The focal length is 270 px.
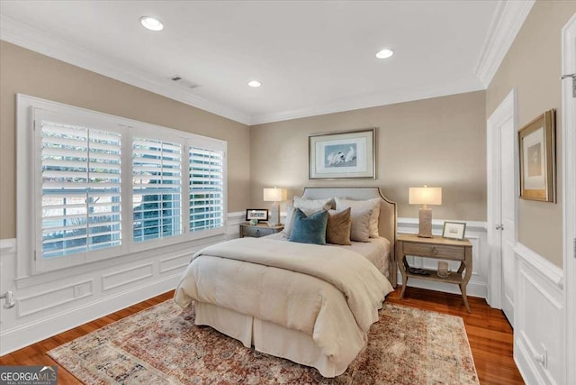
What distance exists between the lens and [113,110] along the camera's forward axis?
296cm

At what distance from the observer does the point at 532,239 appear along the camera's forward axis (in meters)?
1.79

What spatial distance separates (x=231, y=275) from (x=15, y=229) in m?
1.87

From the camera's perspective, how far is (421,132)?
364 centimetres

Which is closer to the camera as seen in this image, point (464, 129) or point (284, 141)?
point (464, 129)

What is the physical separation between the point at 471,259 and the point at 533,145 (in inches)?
65.3

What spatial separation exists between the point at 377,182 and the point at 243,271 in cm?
251

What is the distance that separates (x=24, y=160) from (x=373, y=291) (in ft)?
10.4

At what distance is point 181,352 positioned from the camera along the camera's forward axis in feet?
7.20

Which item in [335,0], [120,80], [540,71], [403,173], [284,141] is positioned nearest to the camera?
[540,71]

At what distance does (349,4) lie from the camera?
201 cm

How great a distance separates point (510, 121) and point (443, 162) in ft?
3.24

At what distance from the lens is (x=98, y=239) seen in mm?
2777

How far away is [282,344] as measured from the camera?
208 centimetres

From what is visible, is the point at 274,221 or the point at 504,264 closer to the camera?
the point at 504,264

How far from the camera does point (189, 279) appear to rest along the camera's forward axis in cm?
253

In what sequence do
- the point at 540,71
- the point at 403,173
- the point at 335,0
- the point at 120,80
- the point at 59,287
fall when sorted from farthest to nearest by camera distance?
the point at 403,173, the point at 120,80, the point at 59,287, the point at 335,0, the point at 540,71

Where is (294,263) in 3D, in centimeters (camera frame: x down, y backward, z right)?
(55, -210, 5)

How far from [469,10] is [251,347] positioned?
3181mm

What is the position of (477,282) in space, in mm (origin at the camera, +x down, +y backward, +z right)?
(1110, -3316, 2337)

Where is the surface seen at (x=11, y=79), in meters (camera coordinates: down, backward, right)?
(-0.95, -2.26, -2.33)

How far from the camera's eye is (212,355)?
214 centimetres

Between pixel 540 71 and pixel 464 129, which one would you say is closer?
pixel 540 71
